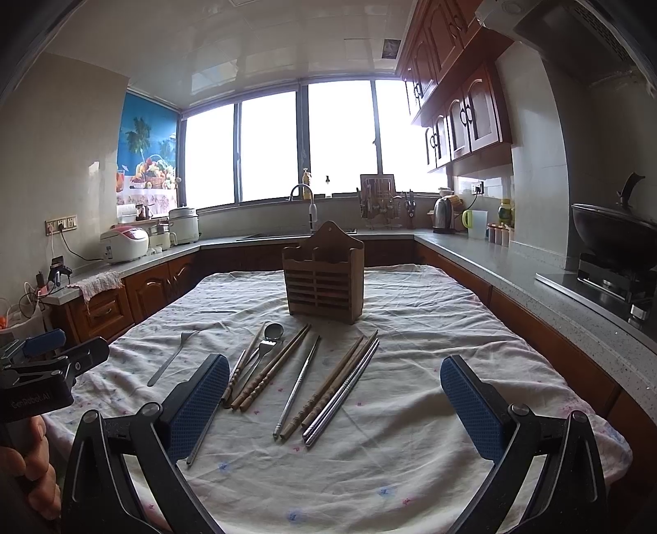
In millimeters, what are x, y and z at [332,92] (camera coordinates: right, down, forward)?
(-13, -1775, 1883)

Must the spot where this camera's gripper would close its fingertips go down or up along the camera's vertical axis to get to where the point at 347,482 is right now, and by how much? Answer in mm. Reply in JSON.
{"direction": "down", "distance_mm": 129}

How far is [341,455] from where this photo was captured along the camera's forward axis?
0.624 ft

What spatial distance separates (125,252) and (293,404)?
1.482 metres

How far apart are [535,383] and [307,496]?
0.926ft

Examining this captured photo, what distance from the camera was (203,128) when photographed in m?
2.018

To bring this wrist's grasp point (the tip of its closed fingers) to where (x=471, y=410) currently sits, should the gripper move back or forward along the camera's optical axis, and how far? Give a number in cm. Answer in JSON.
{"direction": "back", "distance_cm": 5.6}

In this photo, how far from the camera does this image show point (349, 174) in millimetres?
2070

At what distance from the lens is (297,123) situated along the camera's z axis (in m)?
1.981

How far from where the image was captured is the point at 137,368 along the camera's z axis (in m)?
0.301

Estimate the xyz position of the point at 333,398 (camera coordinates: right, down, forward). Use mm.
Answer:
(-1, 134, 269)

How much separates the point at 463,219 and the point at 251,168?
6.243ft

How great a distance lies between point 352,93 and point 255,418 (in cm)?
252.4

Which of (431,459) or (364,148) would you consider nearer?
(431,459)

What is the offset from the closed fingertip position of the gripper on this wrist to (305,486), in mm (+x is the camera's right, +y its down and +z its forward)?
(-25, 132, 29)

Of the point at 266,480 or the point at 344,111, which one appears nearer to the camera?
the point at 266,480

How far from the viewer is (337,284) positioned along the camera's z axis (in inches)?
17.97

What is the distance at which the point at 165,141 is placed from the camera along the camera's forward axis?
179.4 centimetres

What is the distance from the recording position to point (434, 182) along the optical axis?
2.006m

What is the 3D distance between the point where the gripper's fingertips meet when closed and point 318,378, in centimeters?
20.3

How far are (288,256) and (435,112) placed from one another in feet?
5.456

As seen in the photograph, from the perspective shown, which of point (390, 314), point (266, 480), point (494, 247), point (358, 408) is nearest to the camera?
point (266, 480)

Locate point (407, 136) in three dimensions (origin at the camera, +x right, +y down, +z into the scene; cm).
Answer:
(66.5, -131.4, 194.2)

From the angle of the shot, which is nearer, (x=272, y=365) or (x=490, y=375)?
(x=490, y=375)

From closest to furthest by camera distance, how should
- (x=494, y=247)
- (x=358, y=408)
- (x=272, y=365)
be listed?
(x=358, y=408) → (x=272, y=365) → (x=494, y=247)

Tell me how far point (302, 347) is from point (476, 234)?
126.1 centimetres

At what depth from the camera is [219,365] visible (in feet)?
0.306
